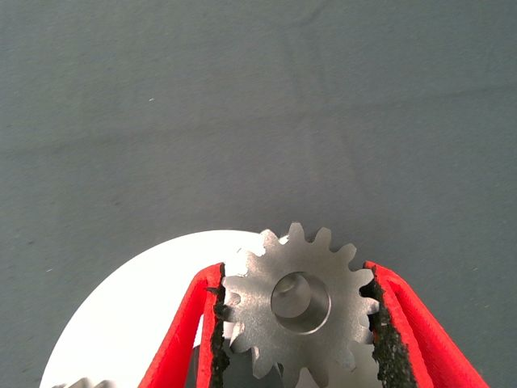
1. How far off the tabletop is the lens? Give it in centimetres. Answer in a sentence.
The camera is at 14.5 cm.
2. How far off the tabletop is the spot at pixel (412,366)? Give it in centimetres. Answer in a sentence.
It's 7.7 cm up.
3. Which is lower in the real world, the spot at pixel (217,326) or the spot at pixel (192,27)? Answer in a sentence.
The spot at pixel (192,27) is lower.
